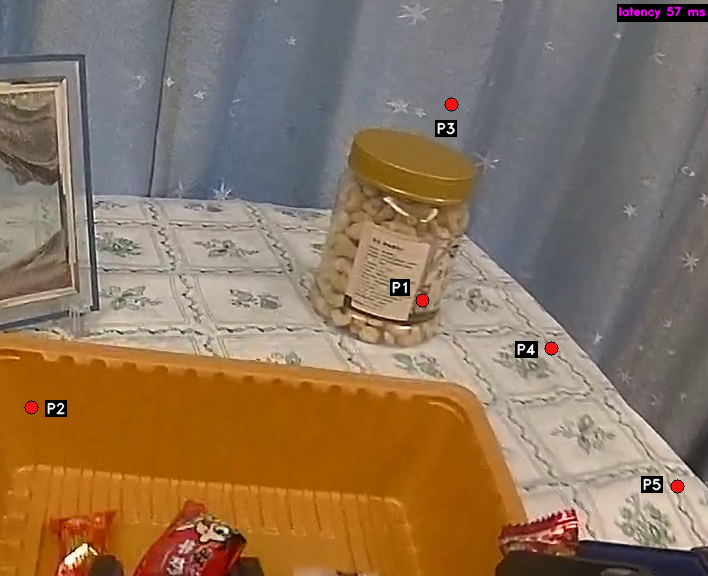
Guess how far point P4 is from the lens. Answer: ~62.3 cm
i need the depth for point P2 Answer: ~33.7 cm
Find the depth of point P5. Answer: ~49.9 cm
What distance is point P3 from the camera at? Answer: ~78.6 cm
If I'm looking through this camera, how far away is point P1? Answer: ~54.7 cm
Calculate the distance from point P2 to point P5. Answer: ~44.1 cm
